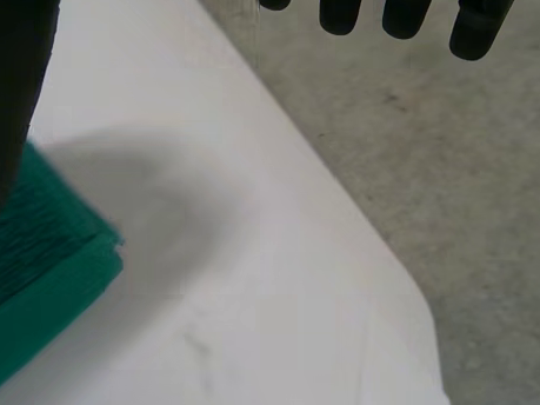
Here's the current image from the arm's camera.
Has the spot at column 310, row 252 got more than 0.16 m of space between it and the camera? yes
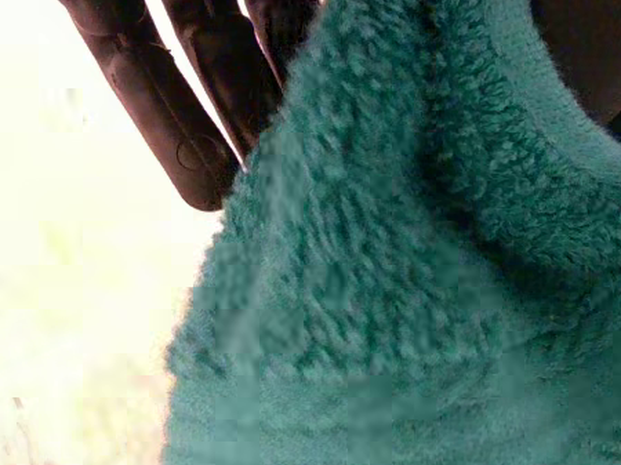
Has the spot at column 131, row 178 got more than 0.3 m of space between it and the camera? yes
